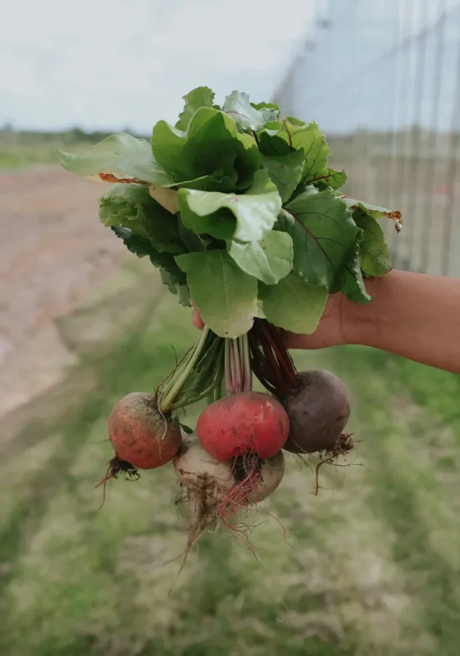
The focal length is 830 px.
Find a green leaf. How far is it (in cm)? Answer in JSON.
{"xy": [117, 162], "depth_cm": 59.0}
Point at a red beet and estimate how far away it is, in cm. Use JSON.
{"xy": [243, 426], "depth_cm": 65.1}
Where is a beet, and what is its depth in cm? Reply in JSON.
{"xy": [315, 411], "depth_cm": 69.2}
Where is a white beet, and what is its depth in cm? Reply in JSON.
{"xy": [217, 487], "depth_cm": 69.3}
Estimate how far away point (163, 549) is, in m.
0.95
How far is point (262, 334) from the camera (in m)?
0.70
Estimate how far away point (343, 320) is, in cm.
72.5
